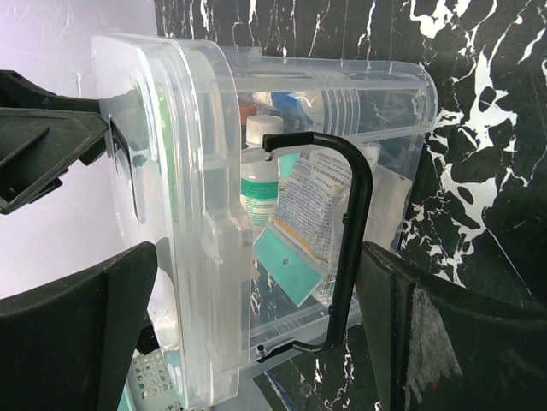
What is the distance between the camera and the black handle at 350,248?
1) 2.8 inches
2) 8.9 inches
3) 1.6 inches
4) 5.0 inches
4)
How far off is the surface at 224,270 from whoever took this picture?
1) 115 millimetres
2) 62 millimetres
1)
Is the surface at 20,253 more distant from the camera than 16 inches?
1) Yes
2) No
1)
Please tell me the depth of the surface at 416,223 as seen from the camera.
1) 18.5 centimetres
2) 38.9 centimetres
1)
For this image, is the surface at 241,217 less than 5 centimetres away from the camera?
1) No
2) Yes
1)
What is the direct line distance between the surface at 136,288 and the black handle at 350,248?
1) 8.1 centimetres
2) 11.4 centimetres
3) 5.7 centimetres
1)
